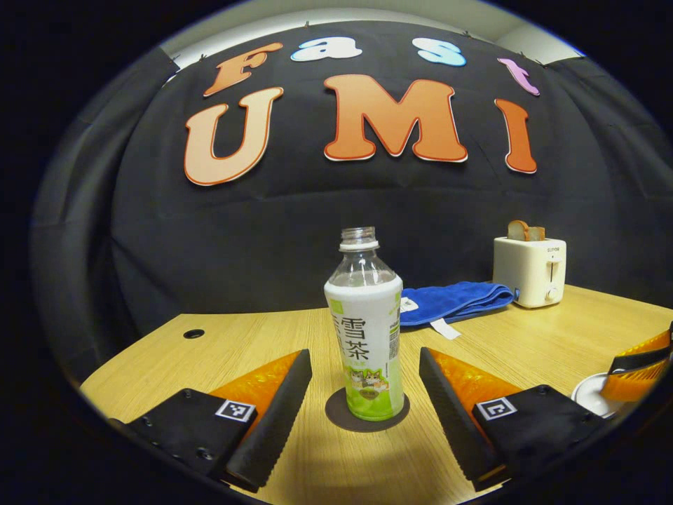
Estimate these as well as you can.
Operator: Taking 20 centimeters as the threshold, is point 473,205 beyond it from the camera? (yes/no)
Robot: Yes
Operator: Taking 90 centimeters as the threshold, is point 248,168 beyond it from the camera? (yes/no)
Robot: No
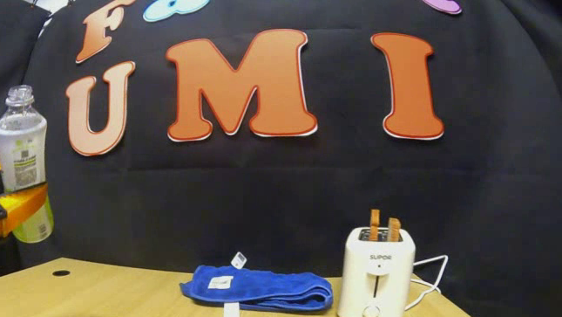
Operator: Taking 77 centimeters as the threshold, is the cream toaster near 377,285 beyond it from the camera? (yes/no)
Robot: No
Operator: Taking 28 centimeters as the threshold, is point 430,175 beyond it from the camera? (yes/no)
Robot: Yes
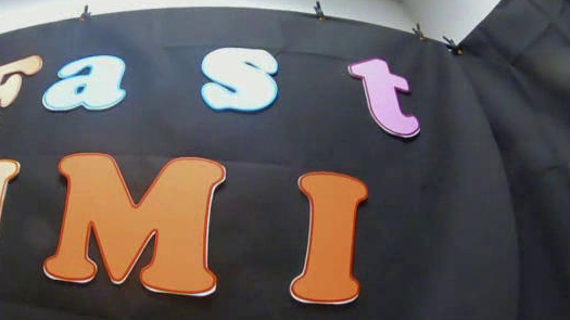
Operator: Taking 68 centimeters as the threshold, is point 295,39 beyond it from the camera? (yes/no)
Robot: Yes
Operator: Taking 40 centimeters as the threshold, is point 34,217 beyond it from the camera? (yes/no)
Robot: Yes
